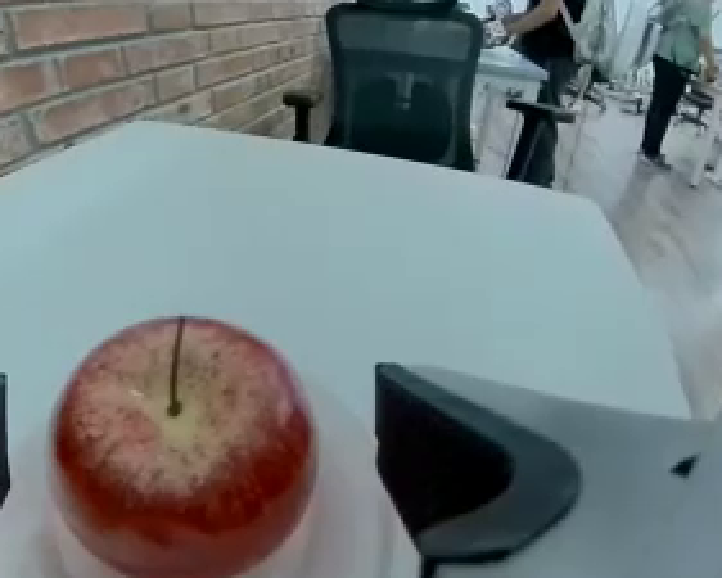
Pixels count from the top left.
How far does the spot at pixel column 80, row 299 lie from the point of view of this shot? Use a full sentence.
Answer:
The camera is separated from the spot at pixel column 80, row 299 by 19.6 centimetres.
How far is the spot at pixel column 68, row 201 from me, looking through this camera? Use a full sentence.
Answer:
From where the picture was taken, the spot at pixel column 68, row 201 is about 27.0 centimetres away.
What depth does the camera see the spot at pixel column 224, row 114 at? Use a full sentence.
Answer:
Measured from the camera, the spot at pixel column 224, row 114 is 70.7 centimetres away.
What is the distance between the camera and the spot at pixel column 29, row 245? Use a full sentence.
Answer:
The spot at pixel column 29, row 245 has a depth from the camera of 21.7 centimetres.
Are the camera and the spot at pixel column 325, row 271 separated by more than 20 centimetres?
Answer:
Yes.
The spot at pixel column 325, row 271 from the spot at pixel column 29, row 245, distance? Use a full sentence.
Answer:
distance from the spot at pixel column 325, row 271 to the spot at pixel column 29, row 245 is roughly 22.4 centimetres
